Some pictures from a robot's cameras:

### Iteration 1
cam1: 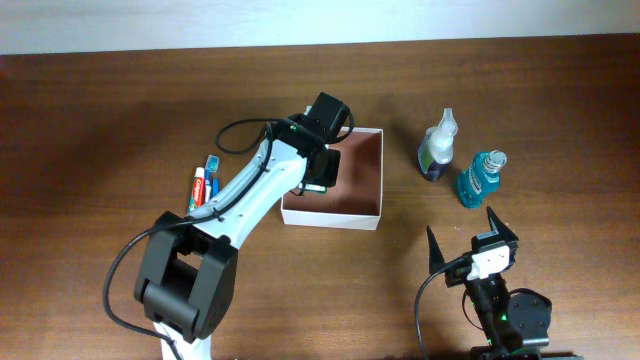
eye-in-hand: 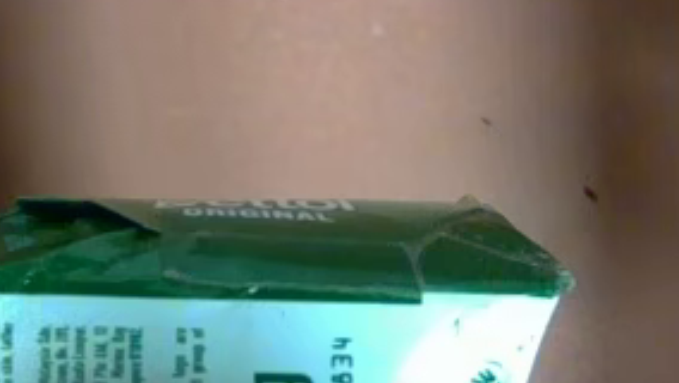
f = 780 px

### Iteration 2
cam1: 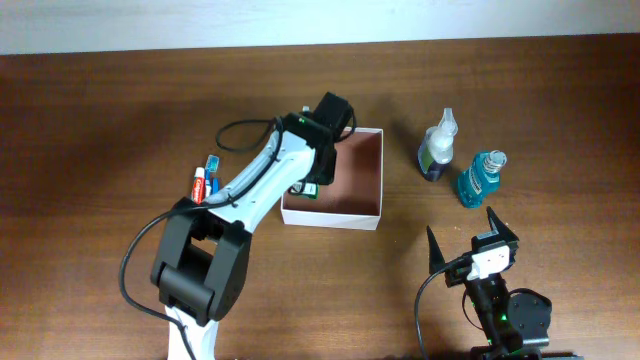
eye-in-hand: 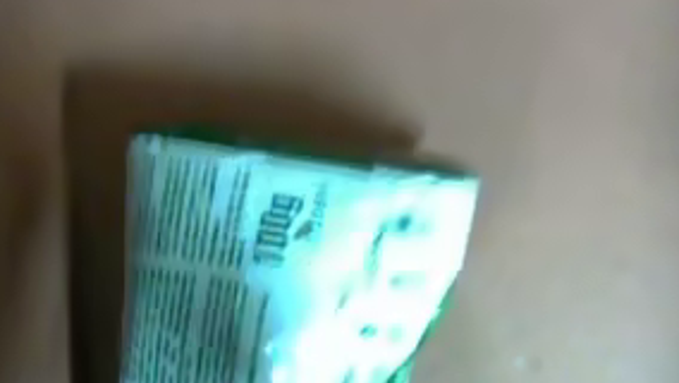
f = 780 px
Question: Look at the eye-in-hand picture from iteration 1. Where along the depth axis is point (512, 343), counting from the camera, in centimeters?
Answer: 6.9 centimetres

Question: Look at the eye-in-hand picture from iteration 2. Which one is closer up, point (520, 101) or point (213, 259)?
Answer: Point (213, 259)

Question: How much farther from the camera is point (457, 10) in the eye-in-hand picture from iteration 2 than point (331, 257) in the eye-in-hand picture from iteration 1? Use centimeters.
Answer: 8.0 centimetres

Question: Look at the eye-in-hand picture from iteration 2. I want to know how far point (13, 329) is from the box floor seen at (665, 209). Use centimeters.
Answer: 13.1 centimetres

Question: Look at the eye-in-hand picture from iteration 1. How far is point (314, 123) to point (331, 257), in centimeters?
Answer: 10.3 centimetres

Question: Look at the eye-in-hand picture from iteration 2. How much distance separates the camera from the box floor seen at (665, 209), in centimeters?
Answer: 15.4 centimetres

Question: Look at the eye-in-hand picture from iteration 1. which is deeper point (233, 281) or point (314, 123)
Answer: Point (314, 123)

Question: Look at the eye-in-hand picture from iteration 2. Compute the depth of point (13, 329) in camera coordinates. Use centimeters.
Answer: 15.4 centimetres

